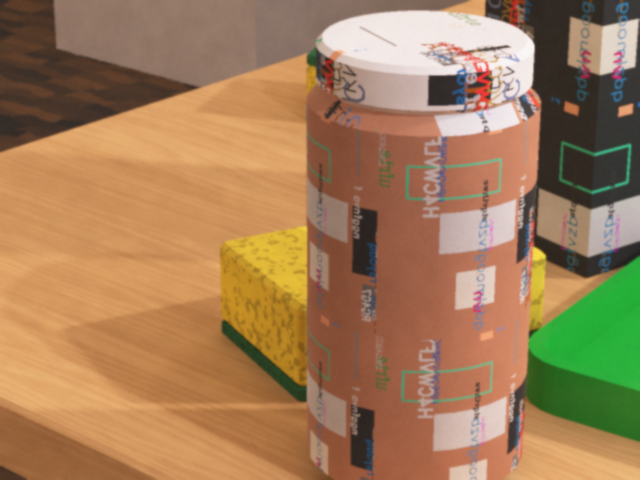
### Can you measure the spot at 484,343 to the jar at 419,246 (centimeters)? Return JSON.
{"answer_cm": 4.2}

### Estimate the camera's range to the spot at 355,196. I need it in centimeters. Return JSON.
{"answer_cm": 52.3}

### What is the distance between the spot at 247,46 and the spot at 488,16, measured point to point (centimeters)? Return JSON.
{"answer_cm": 275.6}

### Could you estimate how far the jar at 419,246 is from the camera (centimeters)? Return JSON.
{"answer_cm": 52.2}

### The spot at 265,223 is how far from the camera (centimeters)? Return JSON.
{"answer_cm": 79.4}

### From the camera's point of view, is the spot at 192,101 more than 200 centimeters away? Return JSON.
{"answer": false}

